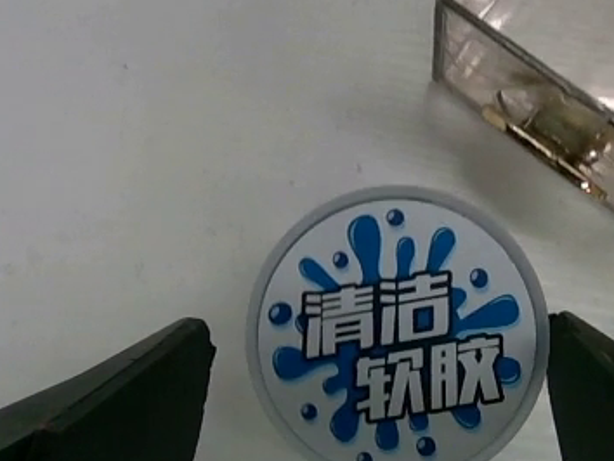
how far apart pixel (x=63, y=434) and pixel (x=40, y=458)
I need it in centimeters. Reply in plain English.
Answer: Approximately 0.6 centimetres.
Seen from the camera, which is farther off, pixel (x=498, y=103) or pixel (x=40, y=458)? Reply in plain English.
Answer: I'd go with pixel (x=498, y=103).
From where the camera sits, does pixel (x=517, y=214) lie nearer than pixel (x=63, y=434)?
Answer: no
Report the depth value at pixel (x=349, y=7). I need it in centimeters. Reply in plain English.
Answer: That's 21.7 centimetres.
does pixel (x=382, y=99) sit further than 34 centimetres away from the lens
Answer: no
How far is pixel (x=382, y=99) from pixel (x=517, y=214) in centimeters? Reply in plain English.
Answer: ~5.5 centimetres
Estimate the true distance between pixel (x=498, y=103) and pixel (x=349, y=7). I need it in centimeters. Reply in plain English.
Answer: I get 6.6 centimetres.
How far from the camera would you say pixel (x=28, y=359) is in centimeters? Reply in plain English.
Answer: Roughly 22.8 centimetres.
